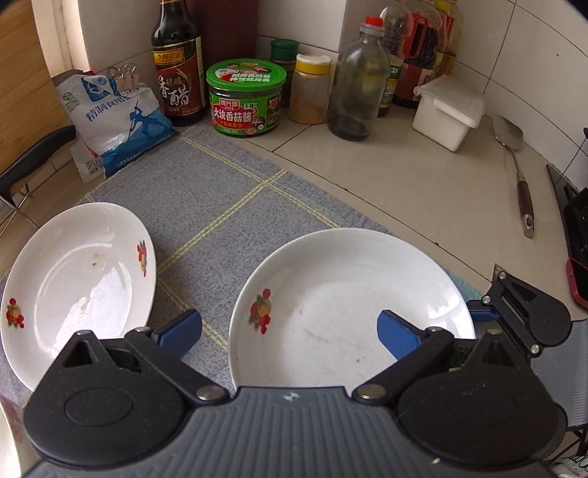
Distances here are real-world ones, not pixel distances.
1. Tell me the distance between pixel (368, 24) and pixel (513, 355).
As the crow flies, pixel (368, 24) to pixel (513, 355) is 33.2 centimeters.
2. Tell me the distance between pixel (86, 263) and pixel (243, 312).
As the crow flies, pixel (86, 263) to pixel (243, 312) is 17.6 centimeters.
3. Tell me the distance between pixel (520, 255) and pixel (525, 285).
As the crow flies, pixel (520, 255) to pixel (525, 285) is 16.3 centimeters.
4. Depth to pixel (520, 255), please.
Measured from the camera, pixel (520, 255) is 28.3 centimeters away.
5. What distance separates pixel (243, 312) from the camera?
The scene depth at pixel (243, 312) is 18.3 centimeters.
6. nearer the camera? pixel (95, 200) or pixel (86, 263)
Between pixel (86, 263) and pixel (95, 200), the nearer to the camera turns out to be pixel (86, 263).
